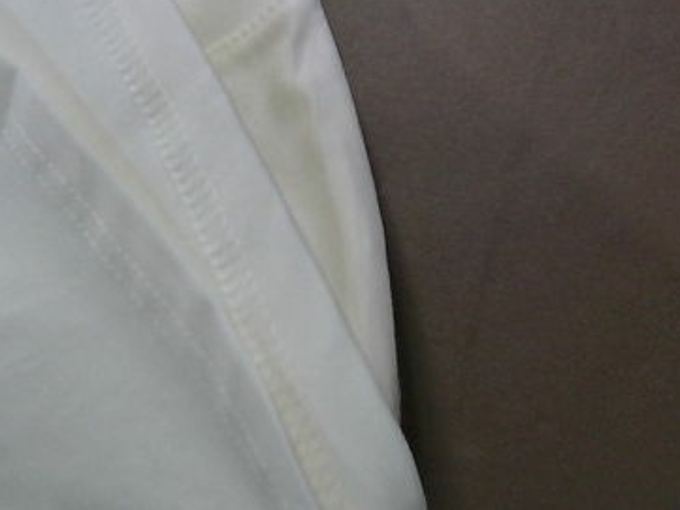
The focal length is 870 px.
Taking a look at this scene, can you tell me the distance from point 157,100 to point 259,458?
8.4 cm

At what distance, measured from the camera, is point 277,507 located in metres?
0.186

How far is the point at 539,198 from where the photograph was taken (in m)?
0.196

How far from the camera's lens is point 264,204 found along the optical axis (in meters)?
0.194

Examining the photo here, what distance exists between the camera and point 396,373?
0.625 ft

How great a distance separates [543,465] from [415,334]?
0.126 feet

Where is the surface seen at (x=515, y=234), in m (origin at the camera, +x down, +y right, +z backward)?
(-0.005, 0.039, -0.197)

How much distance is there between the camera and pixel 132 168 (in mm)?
199

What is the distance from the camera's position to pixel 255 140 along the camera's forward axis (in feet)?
0.666

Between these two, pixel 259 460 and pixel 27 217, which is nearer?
pixel 259 460

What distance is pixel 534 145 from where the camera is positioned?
196 millimetres

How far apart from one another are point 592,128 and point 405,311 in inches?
2.27

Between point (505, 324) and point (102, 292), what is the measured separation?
0.307ft

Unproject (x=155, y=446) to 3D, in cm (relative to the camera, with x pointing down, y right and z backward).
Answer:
(4.4, -4.2, -20.0)

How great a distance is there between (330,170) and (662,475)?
0.311ft

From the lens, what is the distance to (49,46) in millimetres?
204

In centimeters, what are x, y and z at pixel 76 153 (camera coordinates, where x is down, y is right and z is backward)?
(-2.4, -6.3, -20.3)

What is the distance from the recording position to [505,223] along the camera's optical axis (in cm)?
19.7

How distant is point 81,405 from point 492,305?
9.8 cm
